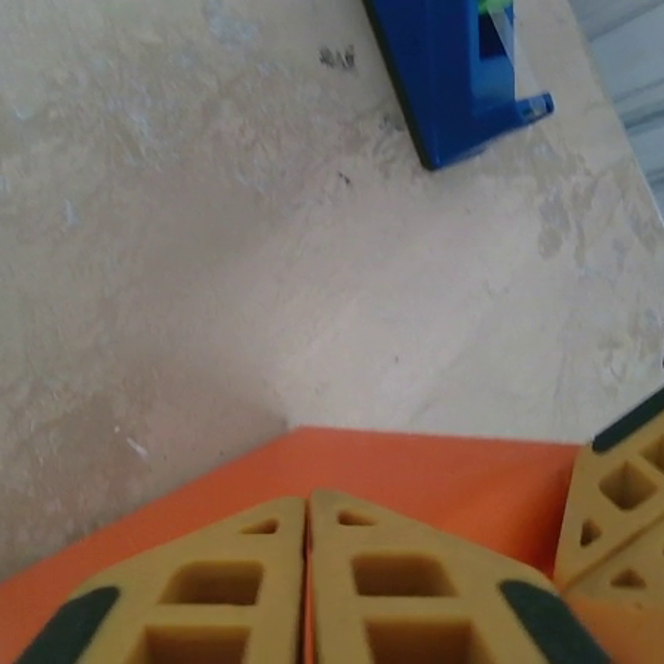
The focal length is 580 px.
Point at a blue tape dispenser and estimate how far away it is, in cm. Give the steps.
Position in the image: (431, 42)
Opposite edges: (387, 64), (513, 18)
Apparent span = √((513 - 387)² + (64 - 18)²) = 134 px
True span ≈ 7.8 cm
Distance = focal length × true span / apparent span = 580 × 7.8 / 134 = 33.8 cm
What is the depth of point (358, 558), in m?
0.07
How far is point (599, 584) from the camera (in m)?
0.12
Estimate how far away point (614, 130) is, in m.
0.55
